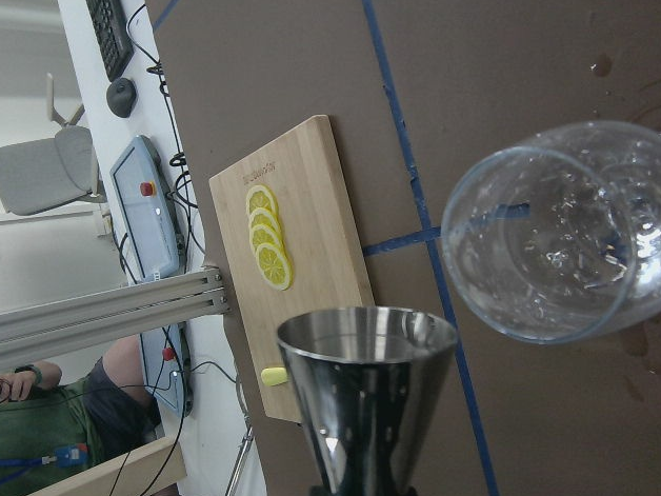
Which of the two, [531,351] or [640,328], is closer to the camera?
[640,328]

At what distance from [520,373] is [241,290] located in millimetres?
376

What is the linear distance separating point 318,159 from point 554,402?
298 millimetres

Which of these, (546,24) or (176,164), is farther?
(176,164)

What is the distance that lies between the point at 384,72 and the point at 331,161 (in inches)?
3.89

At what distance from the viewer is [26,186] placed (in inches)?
72.65

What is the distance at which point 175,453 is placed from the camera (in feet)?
4.023

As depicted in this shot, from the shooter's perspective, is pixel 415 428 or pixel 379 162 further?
pixel 379 162

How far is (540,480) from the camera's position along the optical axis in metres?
0.385

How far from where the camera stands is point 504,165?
0.531 ft

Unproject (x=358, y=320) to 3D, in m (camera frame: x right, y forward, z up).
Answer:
(0.011, 0.186, -0.028)

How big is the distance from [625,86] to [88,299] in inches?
22.53

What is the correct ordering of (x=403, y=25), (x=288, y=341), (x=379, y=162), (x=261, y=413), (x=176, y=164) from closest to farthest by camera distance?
1. (x=288, y=341)
2. (x=403, y=25)
3. (x=379, y=162)
4. (x=261, y=413)
5. (x=176, y=164)

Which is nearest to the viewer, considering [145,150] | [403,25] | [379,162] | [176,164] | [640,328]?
[640,328]

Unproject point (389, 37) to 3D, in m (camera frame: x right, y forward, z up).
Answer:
(0.051, 0.419, 0.180)

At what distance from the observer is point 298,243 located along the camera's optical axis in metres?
0.538

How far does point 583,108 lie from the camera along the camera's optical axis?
31.7 cm

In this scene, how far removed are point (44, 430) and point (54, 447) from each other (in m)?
0.059

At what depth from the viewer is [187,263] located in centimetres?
100.6

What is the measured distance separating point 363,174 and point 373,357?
1.018 feet

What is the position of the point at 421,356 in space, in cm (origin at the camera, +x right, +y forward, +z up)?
(2.5, 13.5, -3.0)

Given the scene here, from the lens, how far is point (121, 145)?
118.4 cm

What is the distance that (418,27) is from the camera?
39.6 centimetres
